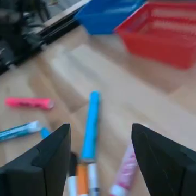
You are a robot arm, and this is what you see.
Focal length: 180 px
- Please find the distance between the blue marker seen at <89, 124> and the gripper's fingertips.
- roughly 154 millimeters
